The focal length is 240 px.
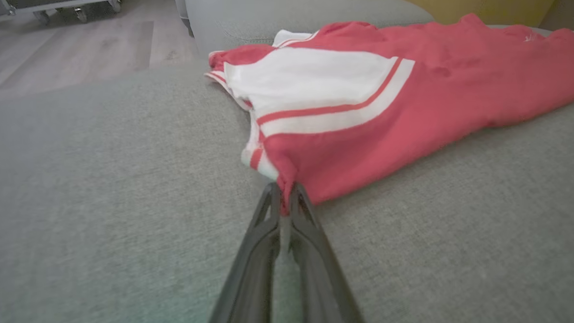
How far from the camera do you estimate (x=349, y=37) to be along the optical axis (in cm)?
28.4

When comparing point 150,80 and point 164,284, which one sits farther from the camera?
point 150,80

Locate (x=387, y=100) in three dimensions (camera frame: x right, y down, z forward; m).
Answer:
(0.066, -0.040, 0.159)

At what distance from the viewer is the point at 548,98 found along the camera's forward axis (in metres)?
0.179

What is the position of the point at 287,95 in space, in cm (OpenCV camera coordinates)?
(0.1, -4.6, 16.7)

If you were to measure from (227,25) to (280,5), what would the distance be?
0.420 feet

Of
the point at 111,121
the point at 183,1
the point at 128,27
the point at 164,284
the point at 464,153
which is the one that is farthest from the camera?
the point at 128,27

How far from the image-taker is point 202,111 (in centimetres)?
17.6

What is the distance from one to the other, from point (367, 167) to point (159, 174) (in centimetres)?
11.3

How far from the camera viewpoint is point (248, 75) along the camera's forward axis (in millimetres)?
198

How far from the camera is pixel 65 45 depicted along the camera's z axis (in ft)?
4.674

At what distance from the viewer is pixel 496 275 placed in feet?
0.309

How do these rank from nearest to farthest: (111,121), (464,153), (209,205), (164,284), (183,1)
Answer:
(164,284) < (209,205) < (464,153) < (111,121) < (183,1)

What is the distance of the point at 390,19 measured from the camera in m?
0.540

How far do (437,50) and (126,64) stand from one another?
1.398 metres

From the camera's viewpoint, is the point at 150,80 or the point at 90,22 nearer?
the point at 150,80

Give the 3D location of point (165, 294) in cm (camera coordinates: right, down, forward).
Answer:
(-4.7, 5.1, 8.7)

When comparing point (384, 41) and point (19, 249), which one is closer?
point (19, 249)

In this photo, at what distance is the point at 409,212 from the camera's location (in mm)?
113

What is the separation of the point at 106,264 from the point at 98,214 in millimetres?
29

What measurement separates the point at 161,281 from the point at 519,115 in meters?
0.237

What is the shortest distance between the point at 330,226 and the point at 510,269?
7.7 cm

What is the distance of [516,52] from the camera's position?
239 mm
